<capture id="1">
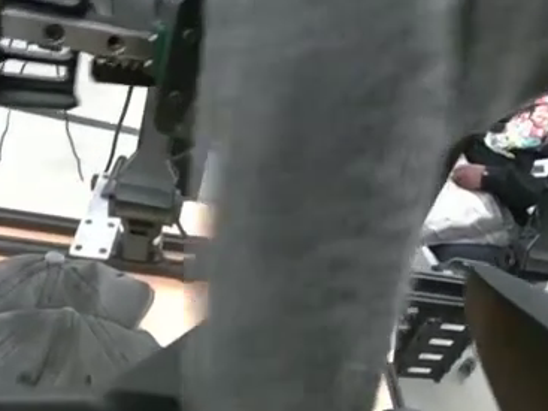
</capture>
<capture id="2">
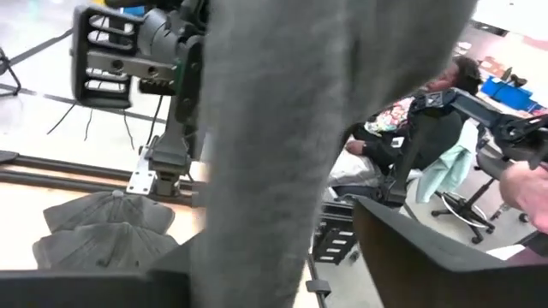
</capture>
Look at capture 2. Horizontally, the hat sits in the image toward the left.
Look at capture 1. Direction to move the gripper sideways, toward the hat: left.
